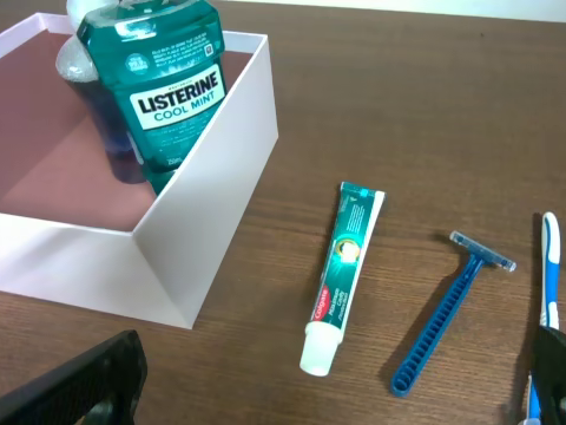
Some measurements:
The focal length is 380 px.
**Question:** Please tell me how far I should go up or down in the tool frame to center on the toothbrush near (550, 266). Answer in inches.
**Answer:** down: 2.5 in

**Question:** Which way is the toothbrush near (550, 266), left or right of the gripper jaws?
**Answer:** right

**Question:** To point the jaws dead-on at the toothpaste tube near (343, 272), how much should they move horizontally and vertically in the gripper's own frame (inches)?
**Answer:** right: 0.3 in, then down: 2.3 in

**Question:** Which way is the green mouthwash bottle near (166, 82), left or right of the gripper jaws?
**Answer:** left

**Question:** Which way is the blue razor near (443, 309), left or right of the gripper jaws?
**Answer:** right

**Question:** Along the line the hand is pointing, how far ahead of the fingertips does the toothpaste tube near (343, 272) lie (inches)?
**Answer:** 4.9 in

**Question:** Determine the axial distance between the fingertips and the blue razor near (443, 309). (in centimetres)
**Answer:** 11.4 cm

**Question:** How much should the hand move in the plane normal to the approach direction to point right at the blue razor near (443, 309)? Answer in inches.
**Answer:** right: 2.7 in, then down: 3.1 in

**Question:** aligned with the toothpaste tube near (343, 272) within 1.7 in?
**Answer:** nope

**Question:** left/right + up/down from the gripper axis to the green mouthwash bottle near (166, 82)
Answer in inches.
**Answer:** left: 3.7 in, then up: 1.9 in

